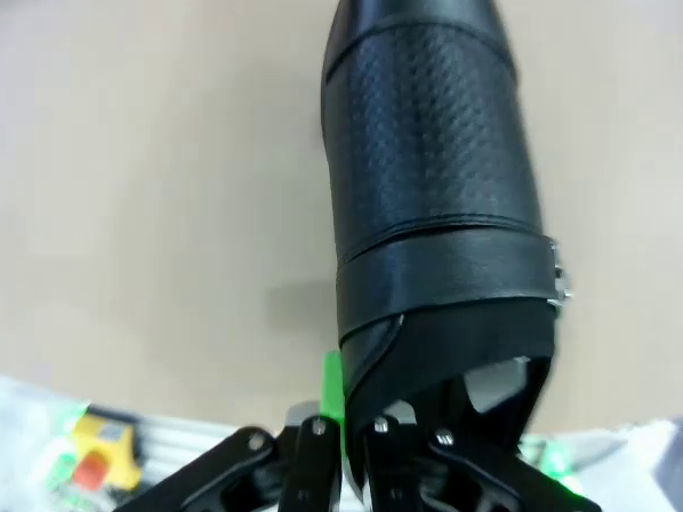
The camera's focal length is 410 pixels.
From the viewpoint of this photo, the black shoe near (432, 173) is 104 mm away.
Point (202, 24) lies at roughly 211 mm from the camera.
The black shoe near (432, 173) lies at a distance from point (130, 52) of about 217 mm.
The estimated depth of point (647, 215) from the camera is 239 mm.
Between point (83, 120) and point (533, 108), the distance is 285 mm.
